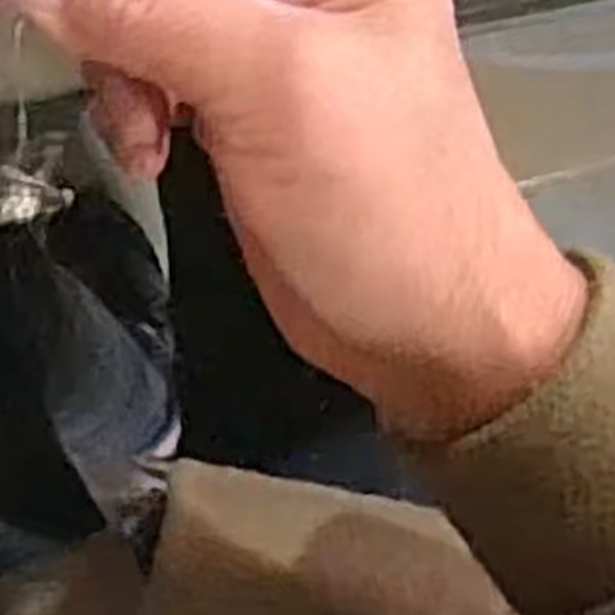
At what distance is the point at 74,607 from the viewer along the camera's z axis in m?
0.393

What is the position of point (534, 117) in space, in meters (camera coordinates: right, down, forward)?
(0.183, -0.156, 1.034)

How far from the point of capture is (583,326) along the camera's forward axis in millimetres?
236

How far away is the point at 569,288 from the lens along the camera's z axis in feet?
0.793

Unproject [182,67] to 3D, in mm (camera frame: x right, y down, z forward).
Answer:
(-22, -42, 214)

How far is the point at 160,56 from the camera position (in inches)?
8.45

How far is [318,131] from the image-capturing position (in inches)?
8.46

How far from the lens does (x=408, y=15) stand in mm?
228

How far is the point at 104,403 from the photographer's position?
0.798 meters

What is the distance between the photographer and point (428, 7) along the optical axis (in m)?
0.232

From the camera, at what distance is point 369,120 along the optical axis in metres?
0.217

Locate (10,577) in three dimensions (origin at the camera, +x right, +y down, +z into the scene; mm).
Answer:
(-104, 94, 434)
